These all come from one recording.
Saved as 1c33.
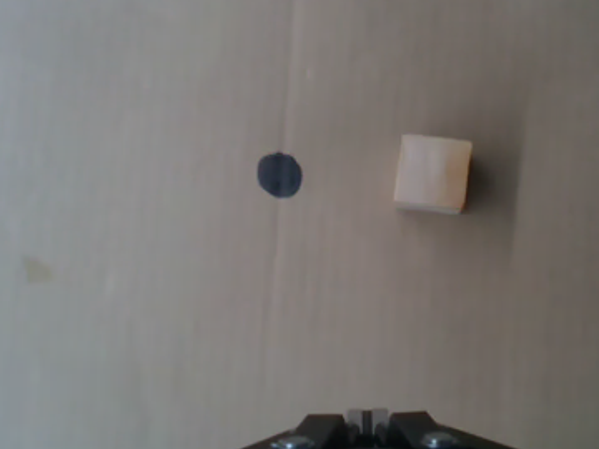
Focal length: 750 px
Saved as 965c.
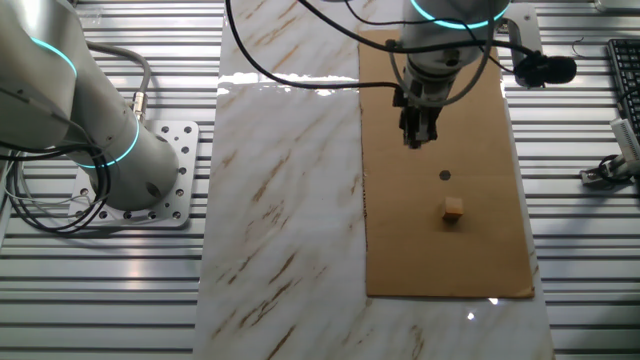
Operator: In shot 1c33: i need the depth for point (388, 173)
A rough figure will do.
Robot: 0.35 m
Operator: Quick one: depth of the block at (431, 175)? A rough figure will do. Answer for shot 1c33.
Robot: 0.32 m
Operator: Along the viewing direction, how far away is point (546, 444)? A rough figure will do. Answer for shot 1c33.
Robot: 0.33 m
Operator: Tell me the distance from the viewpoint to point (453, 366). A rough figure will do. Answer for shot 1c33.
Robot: 0.34 m
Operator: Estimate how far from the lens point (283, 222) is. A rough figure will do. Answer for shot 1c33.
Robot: 0.35 m
